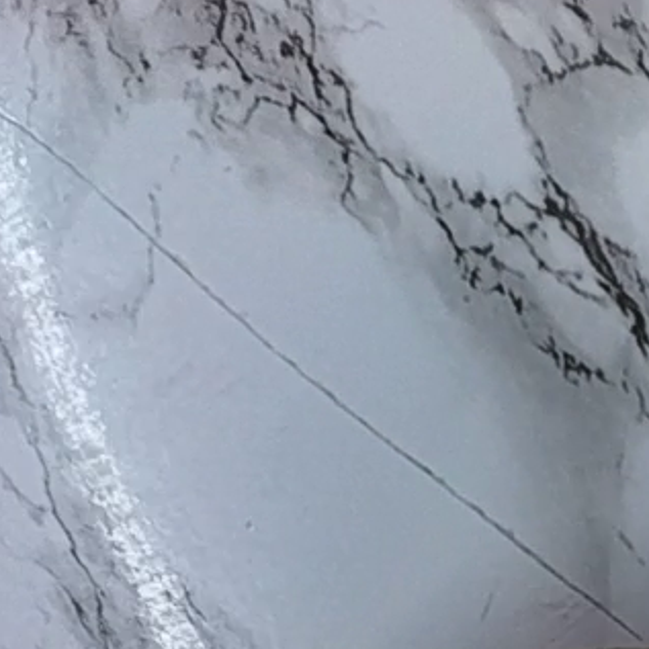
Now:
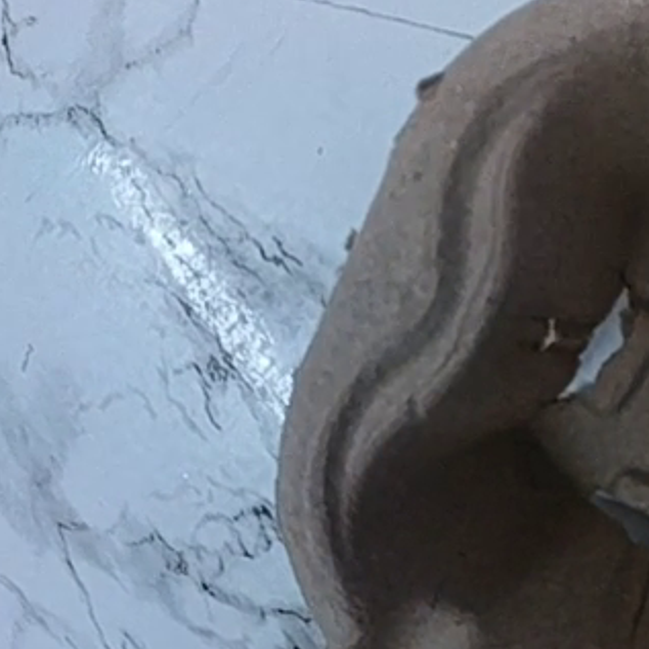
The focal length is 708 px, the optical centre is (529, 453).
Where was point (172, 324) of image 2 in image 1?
[59, 613]
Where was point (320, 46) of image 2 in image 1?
[273, 411]
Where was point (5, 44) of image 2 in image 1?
out of view
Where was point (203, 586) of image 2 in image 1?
out of view
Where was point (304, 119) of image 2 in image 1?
[238, 484]
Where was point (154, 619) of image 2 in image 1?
out of view
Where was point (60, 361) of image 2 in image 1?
out of view
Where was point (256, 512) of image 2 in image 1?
out of view
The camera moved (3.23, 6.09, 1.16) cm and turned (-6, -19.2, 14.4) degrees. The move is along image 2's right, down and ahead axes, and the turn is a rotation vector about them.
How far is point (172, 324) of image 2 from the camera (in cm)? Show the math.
Same point in image 1: (59, 613)
Lens distortion: too large to triangulate
Depth by eye ≈ 12.9 cm
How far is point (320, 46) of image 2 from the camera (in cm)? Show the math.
Same point in image 1: (273, 411)
Lens distortion: too large to triangulate
Depth by eye ≈ 11.0 cm
